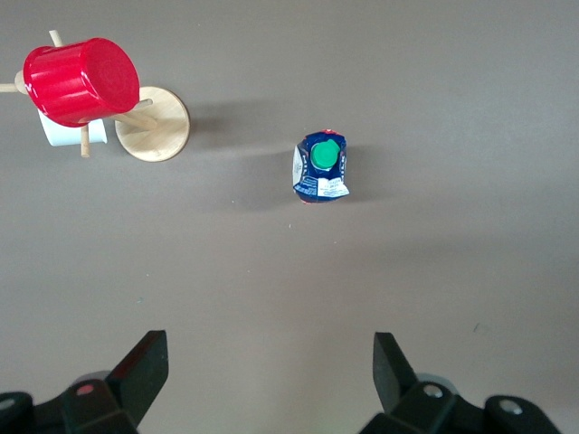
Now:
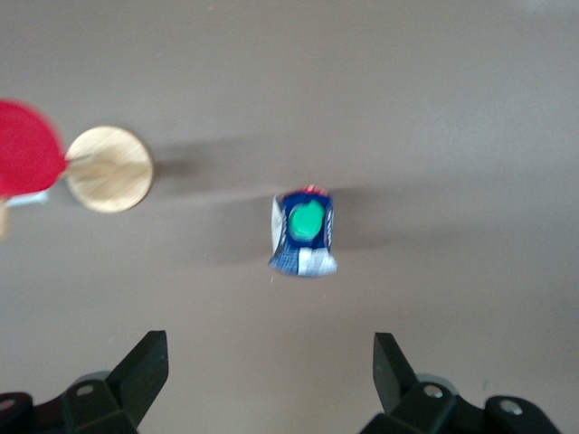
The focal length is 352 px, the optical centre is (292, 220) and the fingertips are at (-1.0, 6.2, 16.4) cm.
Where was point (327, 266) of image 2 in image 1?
[341, 192]
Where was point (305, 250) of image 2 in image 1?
[323, 180]
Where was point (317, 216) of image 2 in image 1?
[333, 151]
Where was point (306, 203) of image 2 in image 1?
[324, 141]
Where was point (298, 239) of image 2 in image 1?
[317, 169]
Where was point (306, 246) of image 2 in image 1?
[323, 177]
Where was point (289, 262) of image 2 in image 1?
[310, 189]
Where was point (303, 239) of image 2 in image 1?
[321, 169]
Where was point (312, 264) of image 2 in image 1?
[328, 191]
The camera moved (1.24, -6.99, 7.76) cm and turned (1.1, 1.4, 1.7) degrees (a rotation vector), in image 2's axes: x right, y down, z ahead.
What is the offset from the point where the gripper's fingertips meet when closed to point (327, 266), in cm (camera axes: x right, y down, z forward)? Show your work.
Same point in image 1: (341, 192)
Lens distortion: small
Without the rotation = (341, 192) rotated by (-1.1, -1.4, -1.7) degrees = (331, 198)
Parallax in y = 198 - 266 = -68 px
Pixels from centre = 198 - 220 = -22 px
Depth = (focal length * move down - pixels from centre * move ahead) / parallax = (352 * (-6.99) - (-22) * 7.76) / (-68) = (-2460.48 - (-170.72)) / (-68) = -2289.76 / (-68) = 33.7 cm
Right of the camera = (x - centre x) * depth / focal length = (327 - 292) * 33.7 / 352 = 3.4 cm
Down from the camera = (y - centre y) * depth / focal length = (266 - 220) * 33.7 / 352 = 4.4 cm
Offset = (right, down, depth) - fingertips = (3.4, 4.4, 33.7) - (-1.0, 6.2, 16.4) = (4.4, -1.8, 17.3) cm
Is that point where the fingertips would close? no
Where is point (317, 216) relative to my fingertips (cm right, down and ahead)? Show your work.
Same point in image 1: (333, 151)
Lens distortion: small
Without the rotation = (333, 151) rotated by (-1.1, -1.4, -1.7) degrees = (322, 157)
Parallax in y = 157 - 216 = -59 px
Pixels from centre = 157 - 220 = -63 px
Depth = (focal length * move down - pixels from centre * move ahead) / parallax = (352 * (-6.99) - (-63) * 7.76) / (-59) = (-2460.48 - (-488.88)) / (-59) = -1971.6 / (-59) = 33.4 cm
Right of the camera = (x - centre x) * depth / focal length = (317 - 292) * 33.4 / 352 = 2.4 cm
Down from the camera = (y - centre y) * depth / focal length = (216 - 220) * 33.4 / 352 = -0.4 cm
Offset = (right, down, depth) - fingertips = (2.4, -0.4, 33.4) - (-1.0, 6.2, 16.4) = (3.4, -6.6, 17.0) cm
Is that point where the fingertips would close? no
